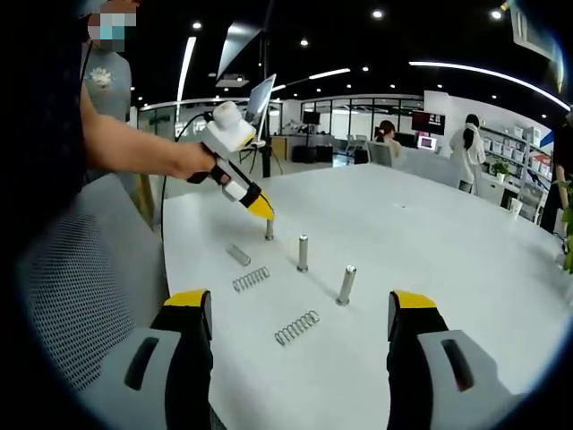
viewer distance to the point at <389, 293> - 21.7cm
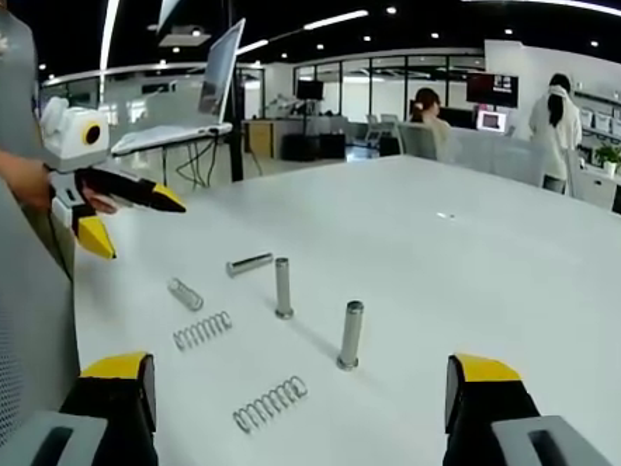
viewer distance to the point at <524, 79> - 296.2cm
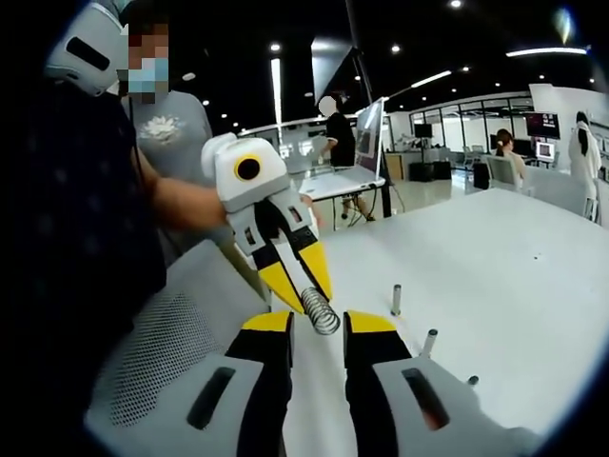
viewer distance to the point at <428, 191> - 335.2cm
